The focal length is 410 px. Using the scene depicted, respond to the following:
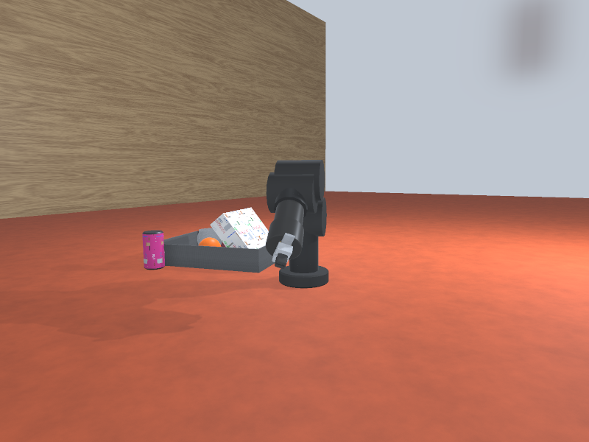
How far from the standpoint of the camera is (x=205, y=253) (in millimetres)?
1331

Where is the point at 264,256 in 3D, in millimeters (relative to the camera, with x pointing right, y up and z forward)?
(-96, -115, 1320)

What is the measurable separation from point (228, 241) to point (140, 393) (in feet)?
2.51

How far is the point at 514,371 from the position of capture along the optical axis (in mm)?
644

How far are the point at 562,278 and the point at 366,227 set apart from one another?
45.14 inches

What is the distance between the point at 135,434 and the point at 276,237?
1.605 ft

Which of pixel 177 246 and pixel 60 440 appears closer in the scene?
pixel 60 440

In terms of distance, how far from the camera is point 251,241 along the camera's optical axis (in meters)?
1.36

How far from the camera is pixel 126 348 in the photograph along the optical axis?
0.74 m

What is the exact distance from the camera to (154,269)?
4.353ft

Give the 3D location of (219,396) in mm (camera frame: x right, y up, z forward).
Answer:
(-107, -249, 578)

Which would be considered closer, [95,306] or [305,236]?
[95,306]

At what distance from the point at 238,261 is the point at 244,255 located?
28 mm

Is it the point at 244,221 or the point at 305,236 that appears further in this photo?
the point at 244,221

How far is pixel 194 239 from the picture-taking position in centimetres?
165.1

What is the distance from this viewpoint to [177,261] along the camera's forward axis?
1.37 m

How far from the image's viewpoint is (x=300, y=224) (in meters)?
0.94

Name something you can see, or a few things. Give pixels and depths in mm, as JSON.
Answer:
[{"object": "can", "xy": [153, 250], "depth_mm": 1318}, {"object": "box", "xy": [241, 229], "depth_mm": 1359}]
